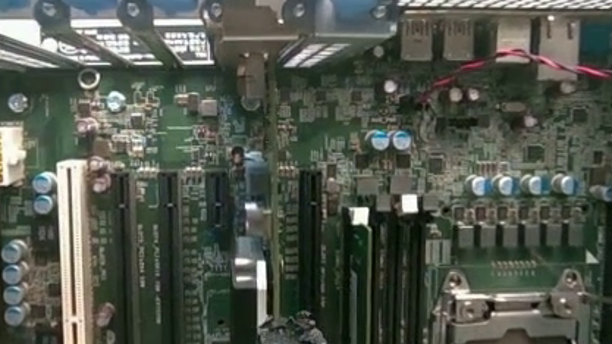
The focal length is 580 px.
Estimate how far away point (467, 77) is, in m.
0.26
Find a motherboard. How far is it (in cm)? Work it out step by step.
Pixel: (427, 202)
Endpoints: (3, 213), (604, 229)
Size in pixels = √((604 − 3)² + (229 − 213)²) = 601 px
Physical size ≈ 27.3 cm
Distance from the camera = focal length × physical size / size in pixels = 580 × 27.3 / 601 = 26.3 cm
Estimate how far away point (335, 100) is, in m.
0.26
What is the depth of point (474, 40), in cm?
24.4
